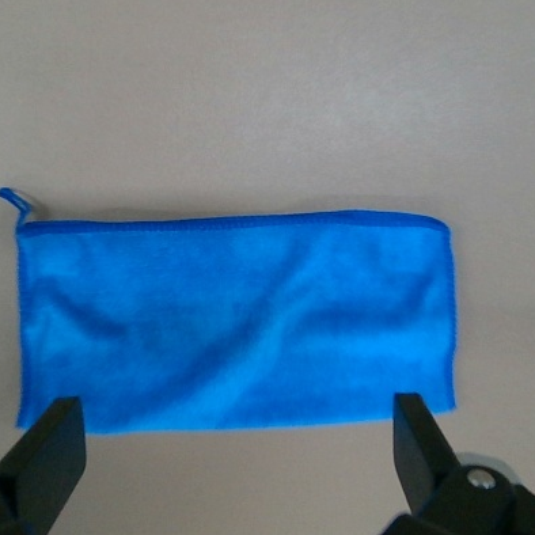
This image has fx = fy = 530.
The royal-blue rectangular cloth towel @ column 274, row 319 sits on which side of the fingers, left or right?
right

In gripper-forward terms, how far away is the royal-blue rectangular cloth towel from the tips?
19 centimeters

